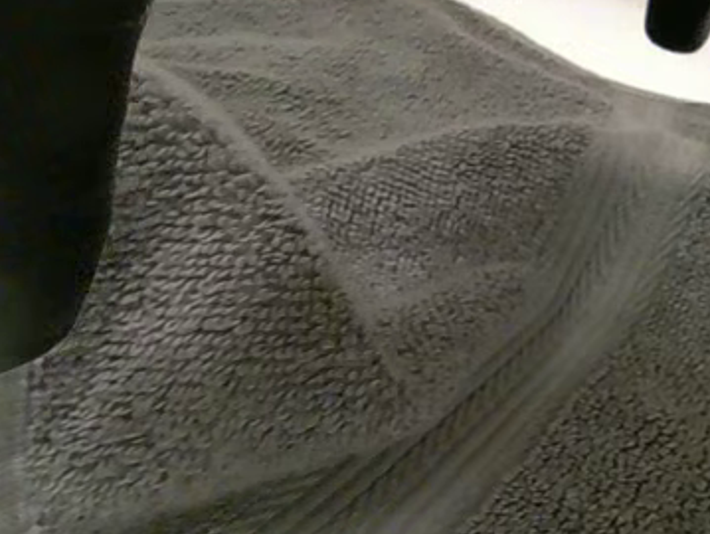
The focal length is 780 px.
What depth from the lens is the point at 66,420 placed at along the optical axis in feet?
0.587

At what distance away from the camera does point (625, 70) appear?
0.512m

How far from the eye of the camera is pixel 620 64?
51.7 centimetres

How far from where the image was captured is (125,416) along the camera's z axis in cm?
17.3

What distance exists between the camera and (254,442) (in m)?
0.174

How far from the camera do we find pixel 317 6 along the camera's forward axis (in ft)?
1.096
